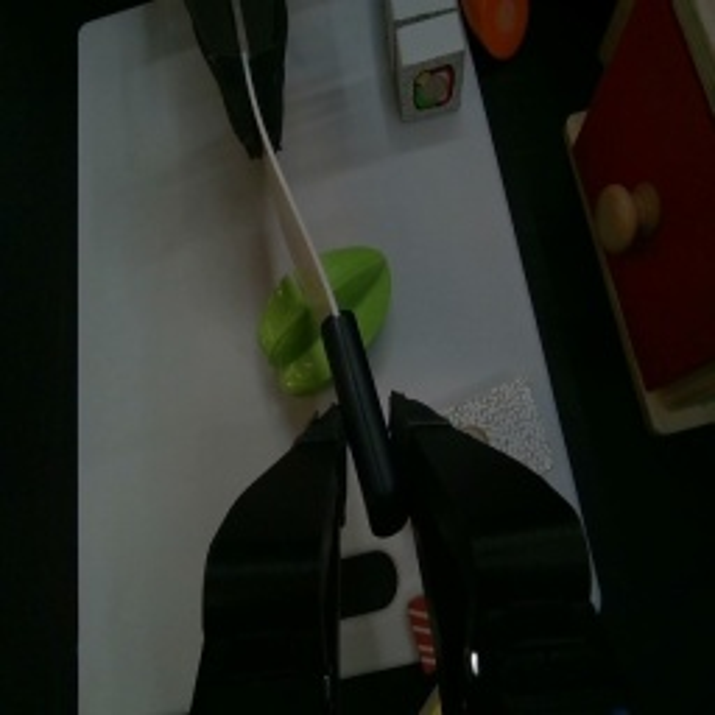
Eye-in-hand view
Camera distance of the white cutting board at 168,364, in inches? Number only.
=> 10.6
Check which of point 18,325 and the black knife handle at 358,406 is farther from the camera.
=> point 18,325
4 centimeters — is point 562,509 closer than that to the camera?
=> No.
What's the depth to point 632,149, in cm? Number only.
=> 21.9
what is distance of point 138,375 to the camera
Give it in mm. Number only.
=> 271
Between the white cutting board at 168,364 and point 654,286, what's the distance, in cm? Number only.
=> 27.5
